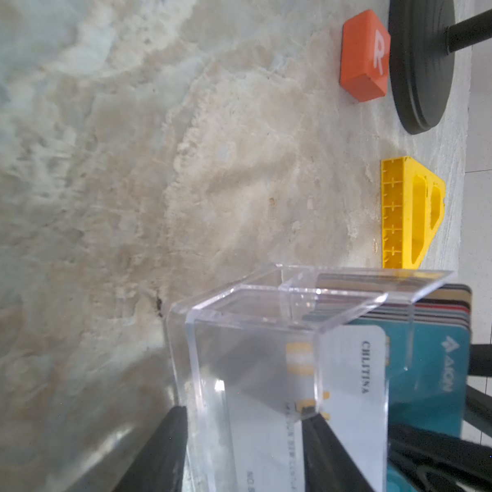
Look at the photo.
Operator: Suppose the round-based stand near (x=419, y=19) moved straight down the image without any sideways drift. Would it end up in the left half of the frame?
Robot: no
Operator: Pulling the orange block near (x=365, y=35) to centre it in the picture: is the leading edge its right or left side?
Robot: left
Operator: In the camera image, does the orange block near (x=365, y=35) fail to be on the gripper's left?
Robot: yes
